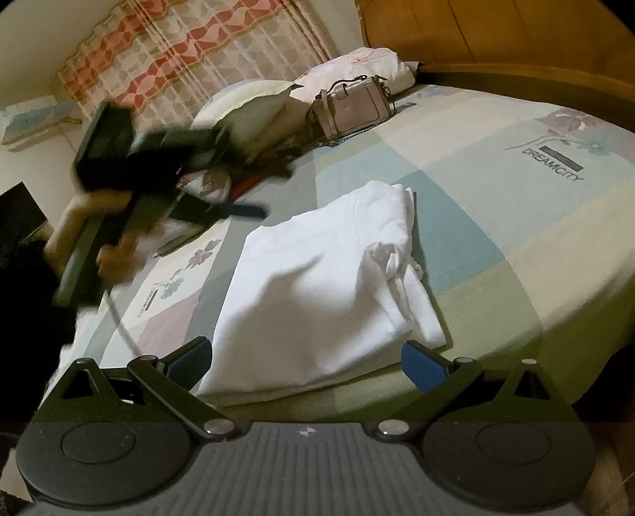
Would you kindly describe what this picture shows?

A folded white piece of fabric lies on a bed with a multicoloured sheet, while a hand holds a dark device on the left and a black and grey gripper fills the bottom of the view.

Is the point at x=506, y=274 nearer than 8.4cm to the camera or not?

Nope.

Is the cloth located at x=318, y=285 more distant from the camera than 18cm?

Yep.

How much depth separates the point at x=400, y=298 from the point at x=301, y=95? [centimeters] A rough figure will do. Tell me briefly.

Roughly 61cm.

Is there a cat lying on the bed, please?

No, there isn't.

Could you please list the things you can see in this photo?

I can see a bed with a patterned sheet, folded white fabric, a handbag, pillows, a patterned curtain, a hand holding a dark gripper-like device, and another gripper in the foreground.

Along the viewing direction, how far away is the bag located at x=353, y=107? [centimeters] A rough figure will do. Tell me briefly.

Roughly 71cm from the viewpoint.

